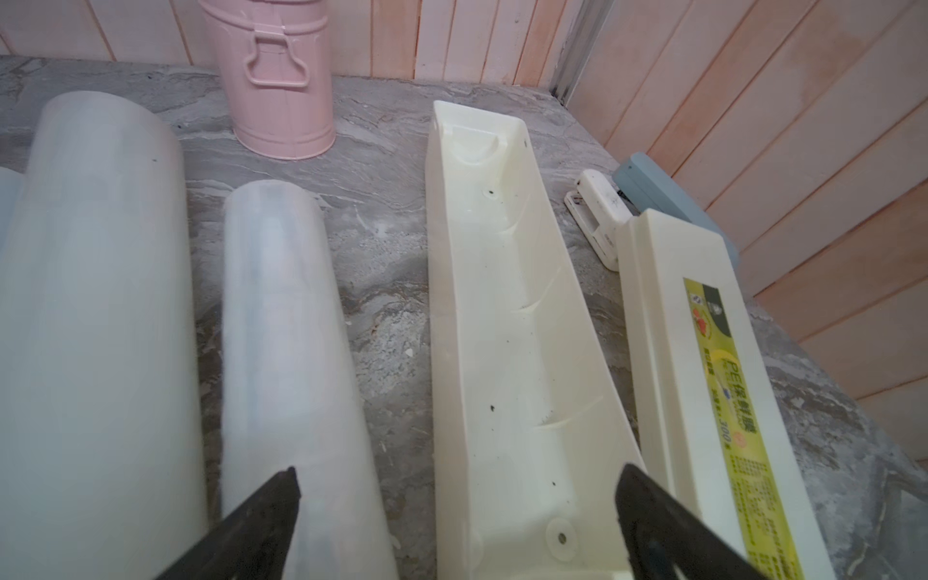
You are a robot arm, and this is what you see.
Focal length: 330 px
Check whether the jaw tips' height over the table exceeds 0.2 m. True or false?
False

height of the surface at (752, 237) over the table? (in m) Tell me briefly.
Relative to the table, the height of the surface at (752, 237) is 0.000 m.

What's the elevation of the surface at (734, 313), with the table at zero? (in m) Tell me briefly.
Measured up from the table, the surface at (734, 313) is at 0.056 m.

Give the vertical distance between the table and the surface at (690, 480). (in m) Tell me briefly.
The surface at (690, 480) is 0.043 m above the table.

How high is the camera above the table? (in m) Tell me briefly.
The camera is 0.198 m above the table.

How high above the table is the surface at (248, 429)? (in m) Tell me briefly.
Measured up from the table, the surface at (248, 429) is at 0.049 m.

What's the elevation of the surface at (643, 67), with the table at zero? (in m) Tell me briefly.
Relative to the table, the height of the surface at (643, 67) is 0.071 m.

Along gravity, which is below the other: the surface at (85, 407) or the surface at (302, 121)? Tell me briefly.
The one that's lower is the surface at (302, 121).

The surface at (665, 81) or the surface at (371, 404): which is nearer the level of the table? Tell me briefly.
Of the surface at (665, 81) and the surface at (371, 404), the surface at (371, 404) is lower.

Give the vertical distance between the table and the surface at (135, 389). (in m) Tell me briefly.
The surface at (135, 389) is 0.052 m above the table.

